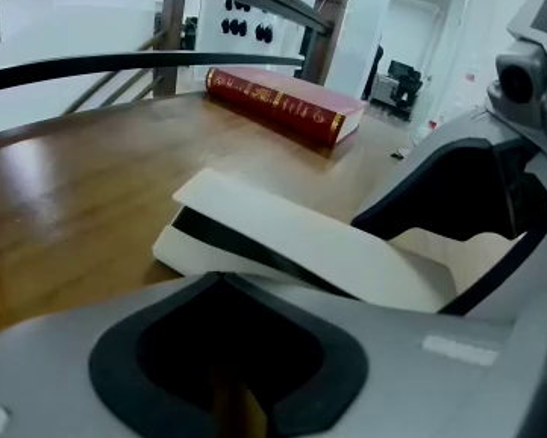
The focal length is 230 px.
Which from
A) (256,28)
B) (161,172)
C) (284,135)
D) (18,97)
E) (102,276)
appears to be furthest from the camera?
(256,28)

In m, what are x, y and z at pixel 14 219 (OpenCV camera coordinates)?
(-0.169, 0.011, 0.095)

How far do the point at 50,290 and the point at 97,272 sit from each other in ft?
0.09

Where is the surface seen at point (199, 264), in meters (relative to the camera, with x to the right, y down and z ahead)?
(-0.042, 0.028, 0.130)

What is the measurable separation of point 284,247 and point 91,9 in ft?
6.80

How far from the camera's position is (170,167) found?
18.8 centimetres

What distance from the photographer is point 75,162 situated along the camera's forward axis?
0.491 ft

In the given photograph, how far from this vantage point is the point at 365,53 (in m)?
2.60

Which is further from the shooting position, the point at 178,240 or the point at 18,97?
the point at 18,97

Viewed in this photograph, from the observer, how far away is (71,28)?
0.82 m

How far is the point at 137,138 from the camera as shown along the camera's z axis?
205 mm

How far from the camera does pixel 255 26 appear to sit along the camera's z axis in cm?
266.6

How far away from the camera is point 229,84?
345 mm

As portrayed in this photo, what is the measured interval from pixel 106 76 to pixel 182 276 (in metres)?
1.97

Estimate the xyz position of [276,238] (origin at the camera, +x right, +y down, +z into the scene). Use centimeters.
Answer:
(0.2, 1.1, 12.9)

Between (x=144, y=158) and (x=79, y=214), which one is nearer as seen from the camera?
(x=79, y=214)

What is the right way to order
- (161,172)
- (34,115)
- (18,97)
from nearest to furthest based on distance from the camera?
1. (161,172)
2. (18,97)
3. (34,115)

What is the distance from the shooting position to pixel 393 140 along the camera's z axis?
437 millimetres

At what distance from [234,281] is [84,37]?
2022mm

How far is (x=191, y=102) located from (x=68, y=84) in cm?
164.9

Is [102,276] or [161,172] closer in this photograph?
[102,276]

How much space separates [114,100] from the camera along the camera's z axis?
140.3 cm

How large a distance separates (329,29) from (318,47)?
0.369 ft
